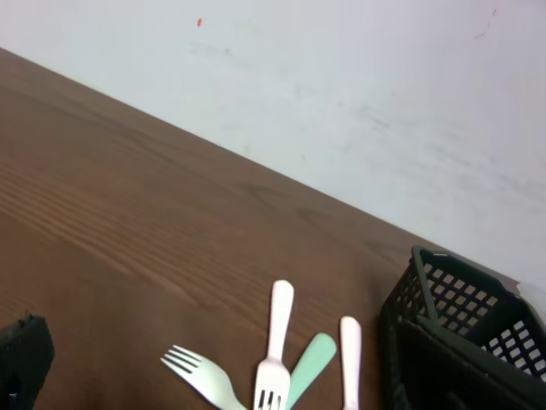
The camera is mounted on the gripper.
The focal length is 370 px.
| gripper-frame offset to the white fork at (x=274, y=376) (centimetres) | right 4.5, down 18.5 and forward 13.8 |
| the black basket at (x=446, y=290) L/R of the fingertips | right |
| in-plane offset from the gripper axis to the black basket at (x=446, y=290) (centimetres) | right 23.2 and down 17.2 |
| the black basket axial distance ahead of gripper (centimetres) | 23.0 |
